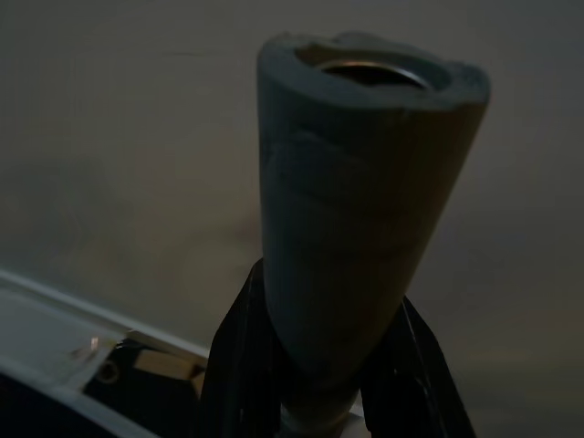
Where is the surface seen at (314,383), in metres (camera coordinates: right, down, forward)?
(0.004, 0.031, 0.071)

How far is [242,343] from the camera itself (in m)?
0.063

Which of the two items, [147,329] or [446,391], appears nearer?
[446,391]

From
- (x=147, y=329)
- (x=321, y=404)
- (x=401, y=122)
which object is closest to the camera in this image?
(x=401, y=122)

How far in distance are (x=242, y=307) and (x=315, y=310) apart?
0.052ft

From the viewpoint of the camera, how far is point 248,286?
73 mm

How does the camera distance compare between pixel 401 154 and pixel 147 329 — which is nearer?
pixel 401 154

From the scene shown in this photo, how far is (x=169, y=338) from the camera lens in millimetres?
756

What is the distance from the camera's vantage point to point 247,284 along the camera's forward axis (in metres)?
0.074

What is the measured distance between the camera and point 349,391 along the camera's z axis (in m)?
0.077

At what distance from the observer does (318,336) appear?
2.48 inches

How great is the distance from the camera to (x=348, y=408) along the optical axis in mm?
86

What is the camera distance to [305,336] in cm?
6.4

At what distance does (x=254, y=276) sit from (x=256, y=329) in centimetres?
1.3

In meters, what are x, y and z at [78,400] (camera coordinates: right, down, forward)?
(-0.423, 0.353, 0.723)

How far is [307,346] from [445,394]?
0.079 ft

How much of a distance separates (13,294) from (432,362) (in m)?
1.031
